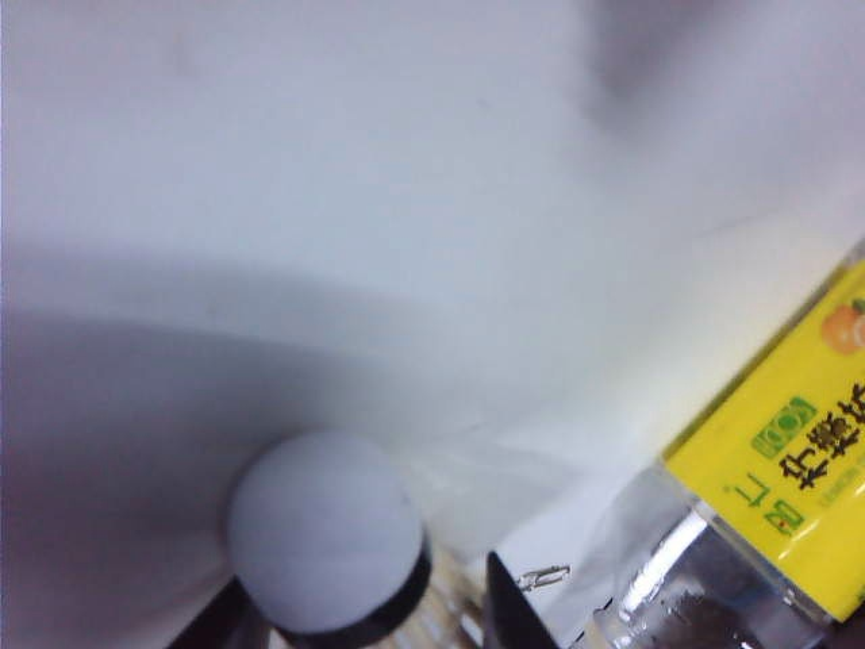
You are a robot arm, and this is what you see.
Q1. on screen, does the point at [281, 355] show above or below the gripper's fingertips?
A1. above

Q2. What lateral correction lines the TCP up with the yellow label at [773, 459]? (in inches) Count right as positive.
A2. 4

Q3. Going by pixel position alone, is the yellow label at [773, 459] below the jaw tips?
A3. no

